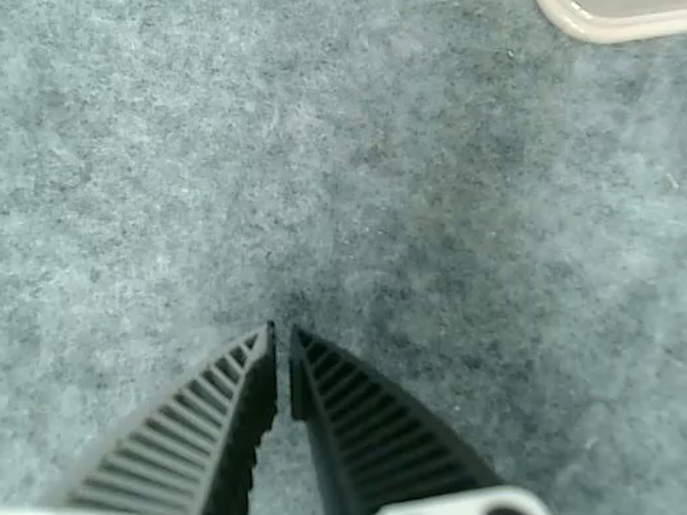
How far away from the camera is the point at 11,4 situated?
159mm

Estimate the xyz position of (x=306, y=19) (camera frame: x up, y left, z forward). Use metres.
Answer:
(0.067, 0.010, 0.167)

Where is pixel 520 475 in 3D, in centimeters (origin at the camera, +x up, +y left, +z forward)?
(-5.7, -4.7, 16.6)

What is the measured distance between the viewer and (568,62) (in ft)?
0.57

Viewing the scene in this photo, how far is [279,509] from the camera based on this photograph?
15.9 cm

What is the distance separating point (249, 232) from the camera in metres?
0.16

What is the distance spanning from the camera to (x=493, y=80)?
17.0 cm

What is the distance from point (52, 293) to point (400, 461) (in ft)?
0.36

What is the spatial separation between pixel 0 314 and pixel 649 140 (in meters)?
0.18

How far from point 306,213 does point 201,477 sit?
0.09m

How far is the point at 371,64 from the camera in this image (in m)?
0.17

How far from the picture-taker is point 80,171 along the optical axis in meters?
0.16

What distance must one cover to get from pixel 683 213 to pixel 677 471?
0.07 m

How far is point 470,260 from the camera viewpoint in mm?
167

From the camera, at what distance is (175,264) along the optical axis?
159 millimetres

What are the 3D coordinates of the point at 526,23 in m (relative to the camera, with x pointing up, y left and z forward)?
(0.067, -0.052, 0.172)

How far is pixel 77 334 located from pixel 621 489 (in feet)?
0.49
